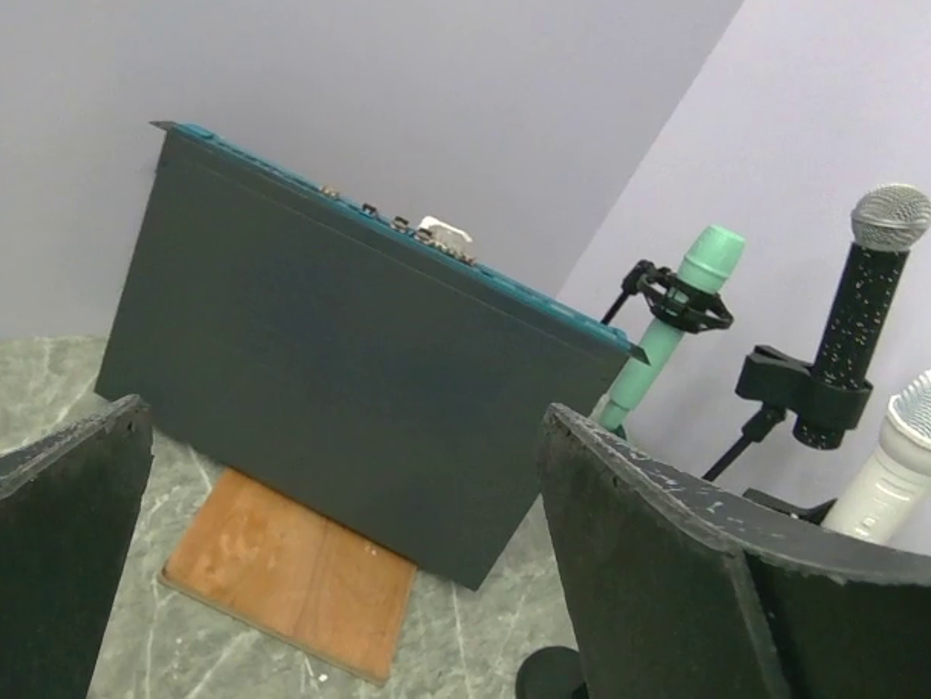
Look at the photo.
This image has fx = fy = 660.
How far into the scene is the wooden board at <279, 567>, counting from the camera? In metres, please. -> 0.62 m.
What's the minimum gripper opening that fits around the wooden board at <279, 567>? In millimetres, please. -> Somewhere near 128 mm.
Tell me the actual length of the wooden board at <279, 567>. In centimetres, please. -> 22 cm end to end.
